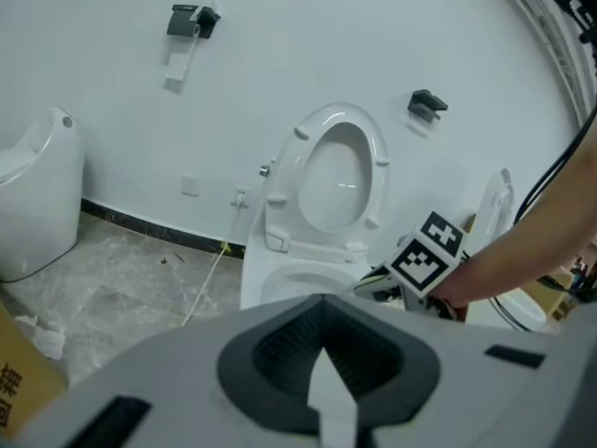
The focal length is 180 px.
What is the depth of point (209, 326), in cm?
6.4
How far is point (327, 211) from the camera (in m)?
0.565
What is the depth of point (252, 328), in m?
0.066
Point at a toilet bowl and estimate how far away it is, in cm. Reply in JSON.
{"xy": [316, 224], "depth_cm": 53.7}
